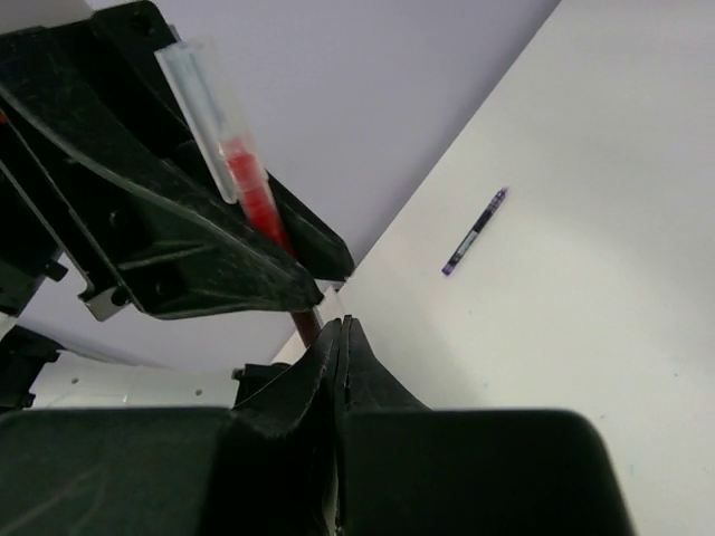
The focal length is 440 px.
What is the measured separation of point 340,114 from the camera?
60.0 cm

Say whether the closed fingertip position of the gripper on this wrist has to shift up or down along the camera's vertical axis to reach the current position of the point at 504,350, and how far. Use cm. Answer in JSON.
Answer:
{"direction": "down", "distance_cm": 5.0}

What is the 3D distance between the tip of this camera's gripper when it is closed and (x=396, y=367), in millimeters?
362

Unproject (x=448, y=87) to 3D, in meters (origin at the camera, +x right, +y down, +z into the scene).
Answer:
(0.123, -0.255, 0.611)

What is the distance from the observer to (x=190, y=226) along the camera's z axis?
140mm

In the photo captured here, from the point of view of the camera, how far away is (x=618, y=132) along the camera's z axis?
1.299ft

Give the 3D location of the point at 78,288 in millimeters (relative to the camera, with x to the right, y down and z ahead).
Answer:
(-410, 25, 638)

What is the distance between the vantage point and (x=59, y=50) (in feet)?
0.438

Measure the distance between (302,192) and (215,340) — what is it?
302mm

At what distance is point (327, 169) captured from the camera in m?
0.636

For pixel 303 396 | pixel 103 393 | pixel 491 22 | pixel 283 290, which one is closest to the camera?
pixel 303 396

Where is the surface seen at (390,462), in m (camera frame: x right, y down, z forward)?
(0.002, 0.014, 0.031)

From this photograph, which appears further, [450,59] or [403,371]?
[450,59]

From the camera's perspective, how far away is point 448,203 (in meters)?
0.564

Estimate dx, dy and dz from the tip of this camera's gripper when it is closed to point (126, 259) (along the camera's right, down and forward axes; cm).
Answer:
(-7.8, -2.3, 0.8)

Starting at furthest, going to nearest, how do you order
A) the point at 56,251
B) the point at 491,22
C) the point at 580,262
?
1. the point at 491,22
2. the point at 580,262
3. the point at 56,251

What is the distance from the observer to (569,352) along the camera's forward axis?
1.101ft

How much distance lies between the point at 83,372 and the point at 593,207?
0.498m

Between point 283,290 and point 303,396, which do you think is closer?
point 303,396

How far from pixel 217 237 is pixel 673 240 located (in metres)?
0.321

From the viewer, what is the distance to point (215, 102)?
109mm

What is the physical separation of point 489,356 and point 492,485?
386 millimetres

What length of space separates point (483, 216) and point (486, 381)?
0.189m

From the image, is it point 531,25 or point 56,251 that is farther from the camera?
point 531,25

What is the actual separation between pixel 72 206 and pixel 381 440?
0.153 m

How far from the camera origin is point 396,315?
0.545m

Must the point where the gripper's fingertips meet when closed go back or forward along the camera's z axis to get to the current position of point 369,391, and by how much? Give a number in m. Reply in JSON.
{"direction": "back", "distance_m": 0.064}
